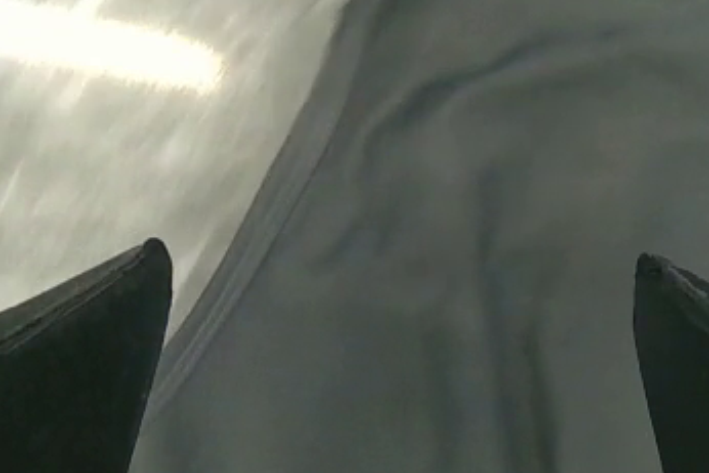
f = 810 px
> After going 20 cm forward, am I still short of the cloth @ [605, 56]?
no
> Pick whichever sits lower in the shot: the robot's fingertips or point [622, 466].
point [622, 466]
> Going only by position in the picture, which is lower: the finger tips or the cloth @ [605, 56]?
the finger tips
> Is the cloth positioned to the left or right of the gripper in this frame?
right
